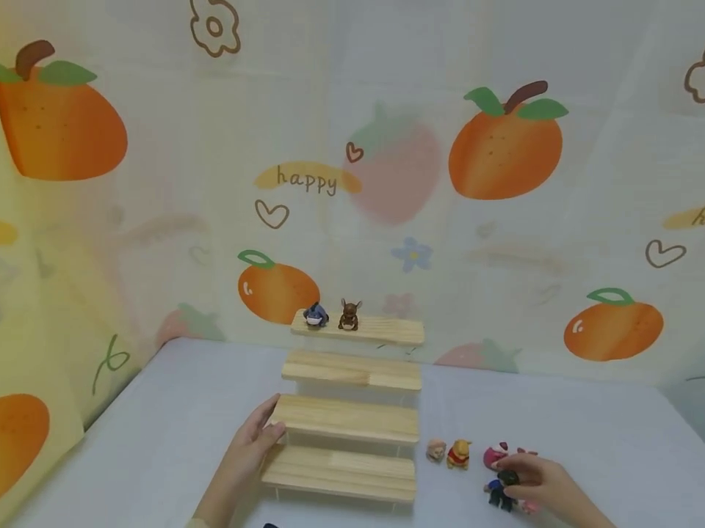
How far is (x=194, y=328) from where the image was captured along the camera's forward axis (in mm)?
764

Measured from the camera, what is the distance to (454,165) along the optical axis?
0.484 m

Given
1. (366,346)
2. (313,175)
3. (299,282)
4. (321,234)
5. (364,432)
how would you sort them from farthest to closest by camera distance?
1. (366,346)
2. (299,282)
3. (321,234)
4. (313,175)
5. (364,432)

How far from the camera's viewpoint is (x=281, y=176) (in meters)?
0.530

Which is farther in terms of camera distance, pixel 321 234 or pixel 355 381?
pixel 321 234

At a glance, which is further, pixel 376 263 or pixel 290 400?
pixel 376 263

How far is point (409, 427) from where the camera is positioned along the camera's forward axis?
48.7cm

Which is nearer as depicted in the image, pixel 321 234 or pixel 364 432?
pixel 364 432

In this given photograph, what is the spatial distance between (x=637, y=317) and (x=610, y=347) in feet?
0.249

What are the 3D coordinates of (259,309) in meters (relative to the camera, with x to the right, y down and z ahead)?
(-0.181, 0.099, 0.699)

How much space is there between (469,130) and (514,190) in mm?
122

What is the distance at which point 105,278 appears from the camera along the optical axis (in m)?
0.565

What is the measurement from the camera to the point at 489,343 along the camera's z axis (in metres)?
0.692

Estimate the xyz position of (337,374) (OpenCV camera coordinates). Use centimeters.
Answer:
(-2.1, 17.6, 50.9)

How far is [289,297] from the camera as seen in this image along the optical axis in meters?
0.664

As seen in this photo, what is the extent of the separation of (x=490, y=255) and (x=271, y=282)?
38.7cm

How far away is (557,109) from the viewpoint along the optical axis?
44.3 centimetres

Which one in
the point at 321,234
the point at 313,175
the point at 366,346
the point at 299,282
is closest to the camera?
the point at 313,175

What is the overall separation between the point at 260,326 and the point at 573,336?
598 millimetres

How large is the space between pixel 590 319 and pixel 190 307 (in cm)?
76.7

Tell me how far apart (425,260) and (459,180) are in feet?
0.507

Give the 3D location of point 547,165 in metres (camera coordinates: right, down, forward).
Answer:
(0.271, -0.152, 0.487)

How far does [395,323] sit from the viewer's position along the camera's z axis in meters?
0.539
